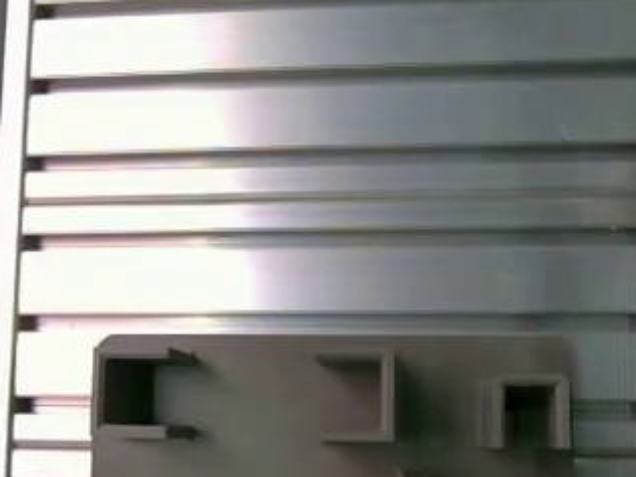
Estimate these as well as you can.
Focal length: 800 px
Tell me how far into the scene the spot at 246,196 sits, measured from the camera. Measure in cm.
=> 39 centimetres
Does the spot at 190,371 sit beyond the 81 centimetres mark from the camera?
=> nope
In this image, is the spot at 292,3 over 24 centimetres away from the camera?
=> yep
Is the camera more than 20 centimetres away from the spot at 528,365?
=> yep
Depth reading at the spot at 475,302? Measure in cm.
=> 37 centimetres
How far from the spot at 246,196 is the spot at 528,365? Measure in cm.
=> 16 centimetres
